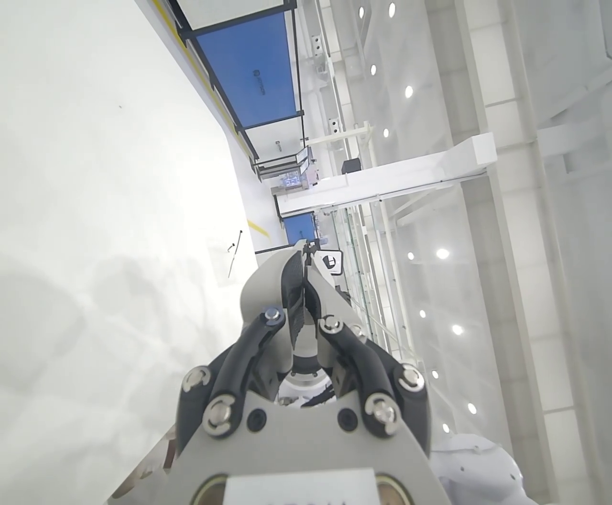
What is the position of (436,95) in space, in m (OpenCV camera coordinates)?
(1.960, -2.517, 3.116)

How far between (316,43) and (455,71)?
3716 millimetres

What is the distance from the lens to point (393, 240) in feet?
16.60

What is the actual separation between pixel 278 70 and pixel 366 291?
14.824ft

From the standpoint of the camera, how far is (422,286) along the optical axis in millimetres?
4326

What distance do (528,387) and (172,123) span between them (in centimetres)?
431.4

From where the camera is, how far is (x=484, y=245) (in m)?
3.04

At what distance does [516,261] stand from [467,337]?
1.55 m

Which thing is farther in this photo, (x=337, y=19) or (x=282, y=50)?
(x=337, y=19)

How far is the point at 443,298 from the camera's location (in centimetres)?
383.3

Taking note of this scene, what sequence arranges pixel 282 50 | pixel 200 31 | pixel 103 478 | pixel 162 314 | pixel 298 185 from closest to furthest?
pixel 103 478
pixel 162 314
pixel 200 31
pixel 282 50
pixel 298 185

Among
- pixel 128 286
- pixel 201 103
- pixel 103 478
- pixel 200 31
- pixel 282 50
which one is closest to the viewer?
pixel 103 478

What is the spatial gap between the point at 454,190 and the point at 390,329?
340.2 cm

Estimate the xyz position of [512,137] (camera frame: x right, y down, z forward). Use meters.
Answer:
(2.452, -1.526, 2.458)

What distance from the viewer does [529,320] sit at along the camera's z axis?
2470mm

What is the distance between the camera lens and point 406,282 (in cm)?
480.9

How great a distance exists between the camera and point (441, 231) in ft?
12.00

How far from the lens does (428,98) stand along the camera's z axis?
3259 mm

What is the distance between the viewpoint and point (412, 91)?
139.49 inches

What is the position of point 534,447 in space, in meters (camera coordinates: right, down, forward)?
(3.049, 2.359, 2.640)

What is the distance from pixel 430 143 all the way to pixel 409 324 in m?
3.62

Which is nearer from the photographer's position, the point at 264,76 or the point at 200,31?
the point at 200,31

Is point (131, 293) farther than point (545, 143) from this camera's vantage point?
No
